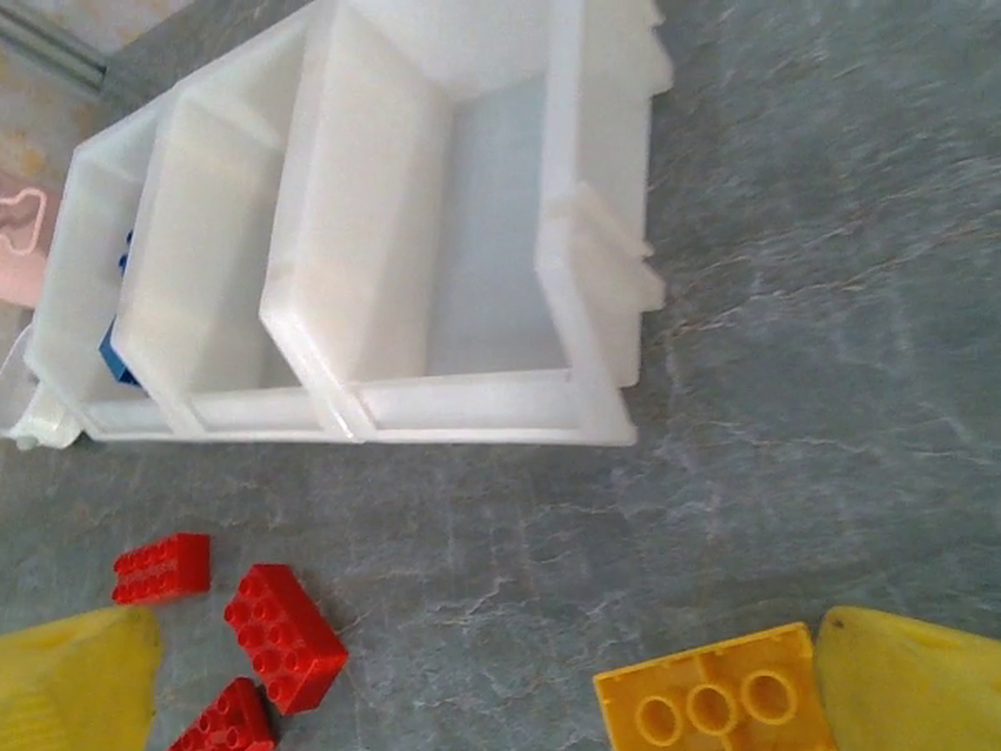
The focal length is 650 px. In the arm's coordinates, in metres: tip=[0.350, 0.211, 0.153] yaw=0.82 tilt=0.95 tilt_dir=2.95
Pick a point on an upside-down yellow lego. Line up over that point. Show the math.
Upside-down yellow lego: at (713, 723)
Going straight down, the gripper lands at: (754, 617)
Error right in the image ≈ -0.009 m
Error up in the image ≈ -0.027 m
Image right, in the arm's axes = (cos(yaw), sin(yaw)) = (cos(0.82), sin(0.82)) = (0.682, 0.731)
Image up, in the arm's axes = (-sin(yaw), cos(yaw)) = (-0.731, 0.682)
Move = error right × image right + error up × image up = -0.009 × (0.682, 0.731) + (-0.027) × (-0.731, 0.682) = (0.014, -0.025) m
Goal = tip + move = (0.350, 0.211) + (0.014, -0.025) = (0.364, 0.186) m
Length of the move = √(0.014² + (-0.025)²) = 0.029 m
Lined up to begin with (within 0.02 m)? 0.029 ≥ 0.02, so no
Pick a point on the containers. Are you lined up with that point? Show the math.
Containers: at (445, 408)
Going straight down, the gripper lands at: (754, 617)
Error right in the image ≈ -0.087 m
Error up in the image ≈ 0.071 m
Image right, in the arm's axes = (cos(yaw), sin(yaw)) = (cos(0.82), sin(0.82)) = (0.682, 0.731)
Image up, in the arm's axes = (-sin(yaw), cos(yaw)) = (-0.731, 0.682)
Move = error right × image right + error up × image up = -0.087 × (0.682, 0.731) + 0.071 × (-0.731, 0.682) = (-0.111, -0.015) m
Goal = tip + move = (0.350, 0.211) + (-0.111, -0.015) = (0.239, 0.196) m
Length of the move = √((-0.111)² + (-0.015)²) = 0.112 m
Lined up (within 0.02 m)? 0.112 ≥ 0.02, so no
